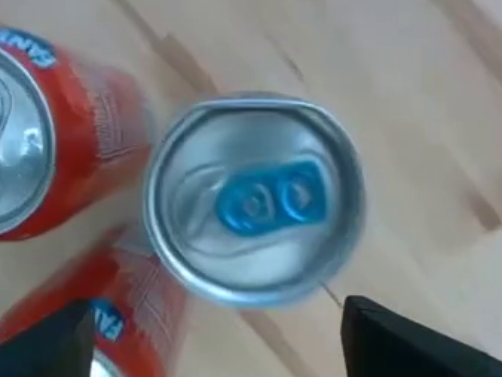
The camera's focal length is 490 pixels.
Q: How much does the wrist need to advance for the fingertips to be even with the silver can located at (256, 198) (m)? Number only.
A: 0.015
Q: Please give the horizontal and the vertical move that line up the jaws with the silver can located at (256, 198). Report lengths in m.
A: right: 0.007; up: 0.026
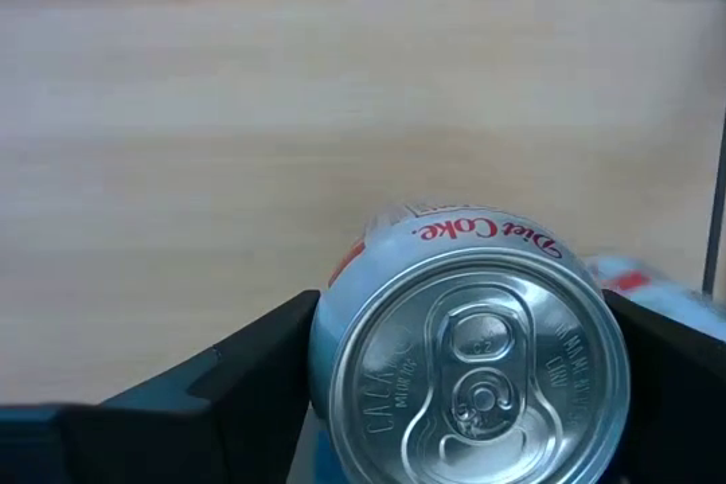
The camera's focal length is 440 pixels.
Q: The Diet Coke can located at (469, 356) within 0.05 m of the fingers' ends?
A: Yes
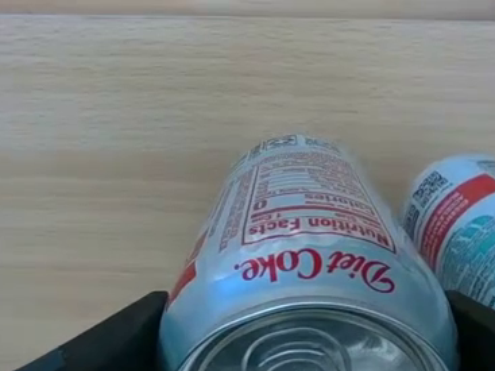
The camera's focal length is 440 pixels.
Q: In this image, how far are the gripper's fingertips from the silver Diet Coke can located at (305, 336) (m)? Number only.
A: 0.032
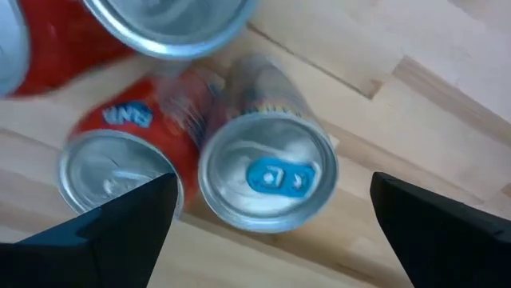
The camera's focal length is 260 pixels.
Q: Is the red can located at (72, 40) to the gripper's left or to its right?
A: left
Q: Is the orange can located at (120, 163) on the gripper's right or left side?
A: left
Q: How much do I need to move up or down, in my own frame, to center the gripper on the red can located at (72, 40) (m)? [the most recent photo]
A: up: 0.058
